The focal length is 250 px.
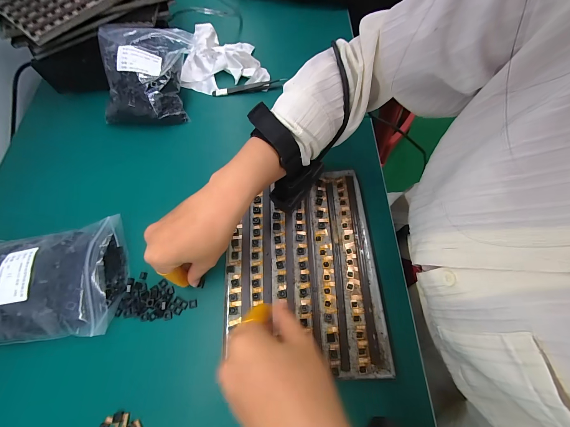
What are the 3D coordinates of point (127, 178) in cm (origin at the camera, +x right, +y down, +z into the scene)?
(-27.3, -6.1, 43.9)

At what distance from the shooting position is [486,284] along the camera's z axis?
183mm

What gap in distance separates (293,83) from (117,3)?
0.348 meters

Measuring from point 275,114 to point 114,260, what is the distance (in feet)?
0.886

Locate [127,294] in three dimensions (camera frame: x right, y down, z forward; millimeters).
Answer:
(-189, 97, 305)

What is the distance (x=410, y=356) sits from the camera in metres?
0.281

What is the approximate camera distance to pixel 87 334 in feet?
0.901

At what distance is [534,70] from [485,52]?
36mm

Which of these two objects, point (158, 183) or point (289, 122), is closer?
point (289, 122)

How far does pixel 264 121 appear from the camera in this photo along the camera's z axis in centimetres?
24.6

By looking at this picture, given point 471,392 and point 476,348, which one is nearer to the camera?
point 476,348

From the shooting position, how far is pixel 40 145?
479 millimetres

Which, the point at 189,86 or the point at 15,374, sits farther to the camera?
the point at 189,86

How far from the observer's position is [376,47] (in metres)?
0.240

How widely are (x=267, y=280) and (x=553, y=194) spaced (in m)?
0.259

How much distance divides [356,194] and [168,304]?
27.6 cm

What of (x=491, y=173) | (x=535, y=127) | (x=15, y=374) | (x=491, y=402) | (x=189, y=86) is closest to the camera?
(x=535, y=127)

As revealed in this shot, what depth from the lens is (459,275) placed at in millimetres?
201

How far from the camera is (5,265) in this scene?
0.286m

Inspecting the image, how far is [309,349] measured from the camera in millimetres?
192

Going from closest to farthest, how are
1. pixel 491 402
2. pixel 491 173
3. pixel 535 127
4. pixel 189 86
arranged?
pixel 535 127, pixel 491 173, pixel 491 402, pixel 189 86

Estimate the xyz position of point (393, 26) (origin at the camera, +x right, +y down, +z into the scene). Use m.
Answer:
(0.097, -0.168, 0.227)

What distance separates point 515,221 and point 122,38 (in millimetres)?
550
